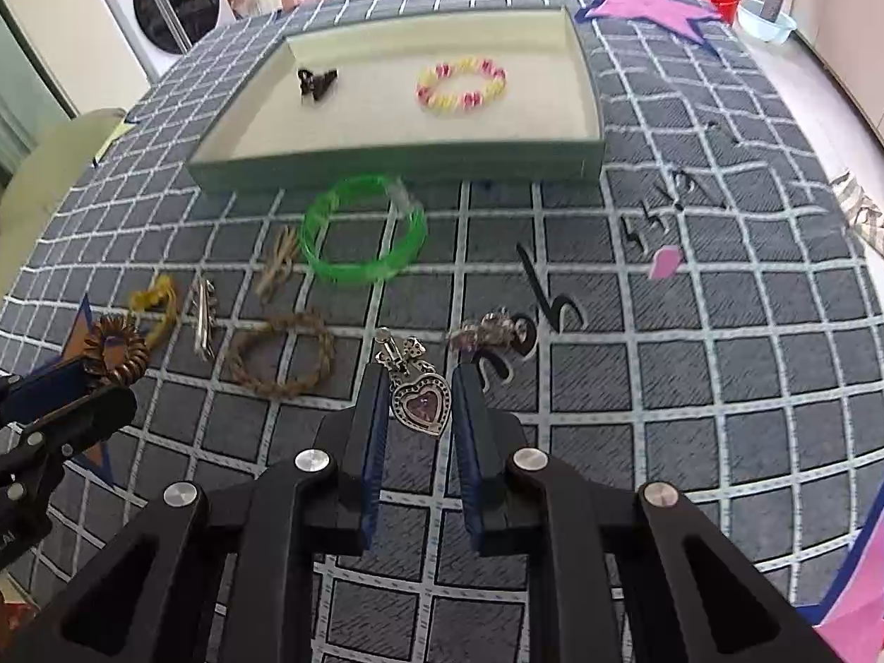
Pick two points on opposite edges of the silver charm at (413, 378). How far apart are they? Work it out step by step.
Real size ~ 3.1 cm
Edge pixels: (402, 344), (433, 437)
Size in the image = sqrt((433 - 402)**2 + (437 - 344)**2) = 98 px
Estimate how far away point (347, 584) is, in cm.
14.9
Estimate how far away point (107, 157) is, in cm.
42.1
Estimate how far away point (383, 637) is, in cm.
13.3
